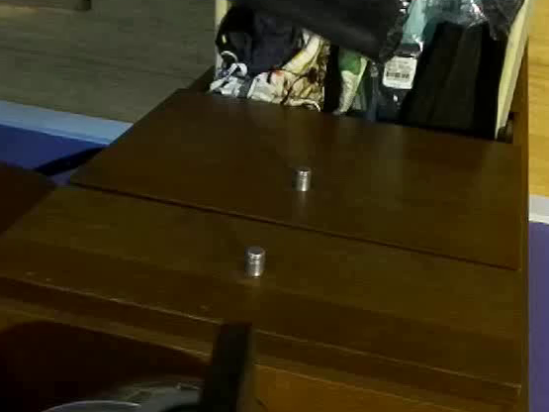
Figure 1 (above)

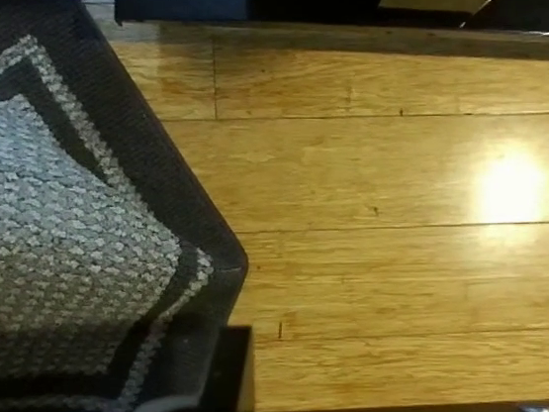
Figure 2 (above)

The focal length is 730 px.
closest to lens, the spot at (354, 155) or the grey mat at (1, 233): the grey mat at (1, 233)
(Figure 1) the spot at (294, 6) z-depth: 693 millimeters
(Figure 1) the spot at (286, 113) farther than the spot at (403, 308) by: 285 millimeters
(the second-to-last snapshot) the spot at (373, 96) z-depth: 745 millimeters
